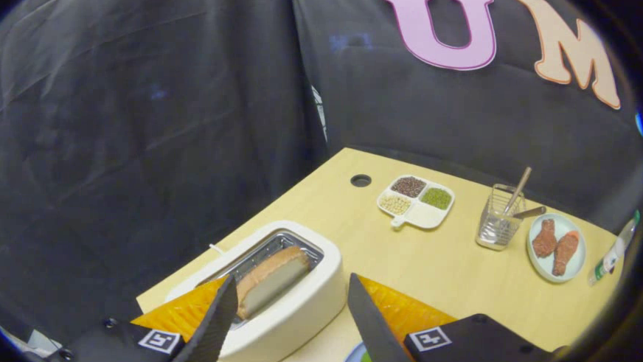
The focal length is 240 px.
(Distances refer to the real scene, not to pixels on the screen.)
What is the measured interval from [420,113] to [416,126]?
0.049 m

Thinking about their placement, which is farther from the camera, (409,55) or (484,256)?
(409,55)

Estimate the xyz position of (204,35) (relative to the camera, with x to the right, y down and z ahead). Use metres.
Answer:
(-0.306, -0.467, 0.488)

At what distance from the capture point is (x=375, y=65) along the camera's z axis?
609 millimetres

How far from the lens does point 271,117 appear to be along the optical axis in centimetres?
72.7

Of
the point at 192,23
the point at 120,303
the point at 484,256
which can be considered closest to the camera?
the point at 484,256

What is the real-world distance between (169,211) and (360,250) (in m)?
0.548

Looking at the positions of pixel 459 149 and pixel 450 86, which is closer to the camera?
pixel 450 86

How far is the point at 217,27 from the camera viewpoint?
49.9cm

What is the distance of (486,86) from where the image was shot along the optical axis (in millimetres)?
455

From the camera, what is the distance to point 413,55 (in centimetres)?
52.7

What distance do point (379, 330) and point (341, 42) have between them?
762 millimetres

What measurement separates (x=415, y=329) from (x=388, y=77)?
68.9cm

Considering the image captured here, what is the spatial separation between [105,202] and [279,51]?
2.378 feet

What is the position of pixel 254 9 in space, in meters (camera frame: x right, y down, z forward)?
(-0.186, -0.610, 0.536)

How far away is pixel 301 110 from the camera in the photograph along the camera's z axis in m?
0.785

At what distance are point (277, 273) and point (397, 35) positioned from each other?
673 millimetres

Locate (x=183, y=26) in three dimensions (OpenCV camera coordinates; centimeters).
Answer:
(-35.4, -48.6, 43.9)

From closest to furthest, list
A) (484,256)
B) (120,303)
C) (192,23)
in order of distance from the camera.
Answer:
(484,256), (192,23), (120,303)

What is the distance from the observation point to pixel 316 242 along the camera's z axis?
0.264m

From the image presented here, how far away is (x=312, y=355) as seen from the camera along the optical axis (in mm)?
267

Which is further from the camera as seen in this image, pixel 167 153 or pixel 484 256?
pixel 167 153

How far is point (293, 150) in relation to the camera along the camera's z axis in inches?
32.50
